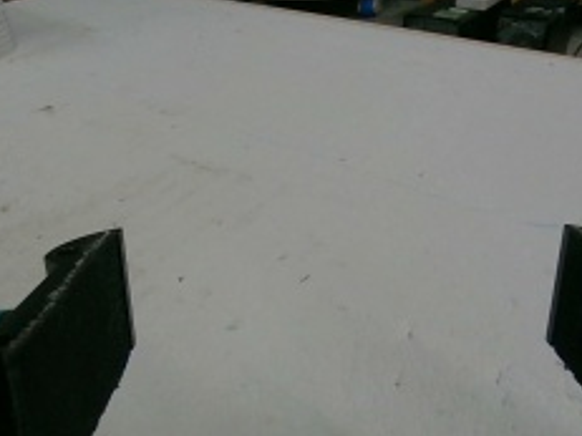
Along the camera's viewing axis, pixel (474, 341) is 0.164 m out.
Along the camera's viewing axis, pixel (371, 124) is 0.289 m out.
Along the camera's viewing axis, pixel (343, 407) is 0.146 m out.
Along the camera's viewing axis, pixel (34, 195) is 0.242 m out.
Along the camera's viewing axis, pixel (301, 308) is 0.178 m out.
